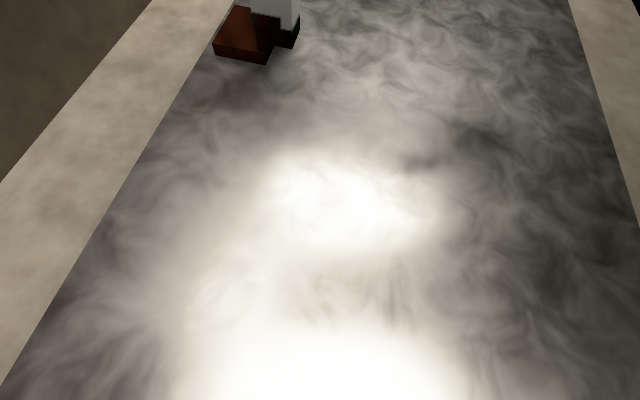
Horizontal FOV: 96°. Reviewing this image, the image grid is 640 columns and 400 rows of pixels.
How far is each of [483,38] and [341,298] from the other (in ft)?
1.679

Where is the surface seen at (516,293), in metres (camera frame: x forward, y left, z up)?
(0.312, -0.211, -0.100)

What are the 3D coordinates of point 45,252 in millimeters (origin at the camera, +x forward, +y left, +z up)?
(315, 298, -57)

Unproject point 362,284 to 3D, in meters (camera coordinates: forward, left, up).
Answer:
(0.305, -0.045, -0.089)

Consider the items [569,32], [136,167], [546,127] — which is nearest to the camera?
[136,167]

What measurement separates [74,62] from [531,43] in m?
1.532

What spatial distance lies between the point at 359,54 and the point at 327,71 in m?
0.068

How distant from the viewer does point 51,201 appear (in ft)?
1.119

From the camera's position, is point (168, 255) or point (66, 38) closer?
point (168, 255)

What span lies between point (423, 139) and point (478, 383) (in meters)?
0.284

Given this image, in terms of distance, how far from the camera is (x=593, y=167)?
0.396m

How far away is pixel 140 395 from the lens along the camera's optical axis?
250 mm

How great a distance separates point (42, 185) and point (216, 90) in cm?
24.1

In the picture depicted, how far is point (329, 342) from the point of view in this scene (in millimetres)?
278

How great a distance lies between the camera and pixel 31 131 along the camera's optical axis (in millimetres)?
1062

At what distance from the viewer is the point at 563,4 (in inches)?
22.66

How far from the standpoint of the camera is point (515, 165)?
1.275ft

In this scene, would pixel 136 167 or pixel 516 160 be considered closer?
pixel 136 167

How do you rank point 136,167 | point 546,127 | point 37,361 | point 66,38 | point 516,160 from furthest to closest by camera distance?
1. point 66,38
2. point 546,127
3. point 516,160
4. point 136,167
5. point 37,361

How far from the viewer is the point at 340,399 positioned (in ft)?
0.848

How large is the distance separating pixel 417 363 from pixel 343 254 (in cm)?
12.4

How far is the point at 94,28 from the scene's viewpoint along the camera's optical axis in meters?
1.219

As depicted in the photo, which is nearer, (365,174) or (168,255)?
(168,255)
